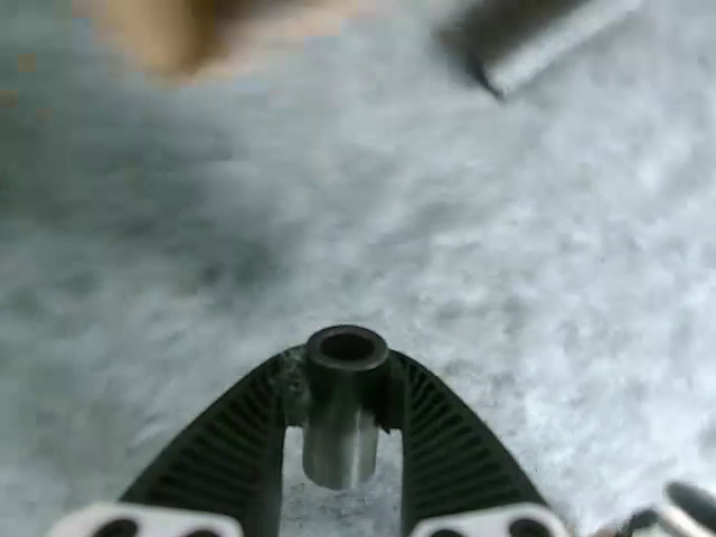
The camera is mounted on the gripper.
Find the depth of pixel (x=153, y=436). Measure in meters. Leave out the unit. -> 0.192
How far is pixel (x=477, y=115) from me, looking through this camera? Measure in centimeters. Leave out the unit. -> 13.8
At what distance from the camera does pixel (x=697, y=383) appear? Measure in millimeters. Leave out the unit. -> 178
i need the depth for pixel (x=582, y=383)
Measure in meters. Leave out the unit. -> 0.178
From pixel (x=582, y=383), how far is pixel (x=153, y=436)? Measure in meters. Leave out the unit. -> 0.159
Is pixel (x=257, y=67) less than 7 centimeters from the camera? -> no
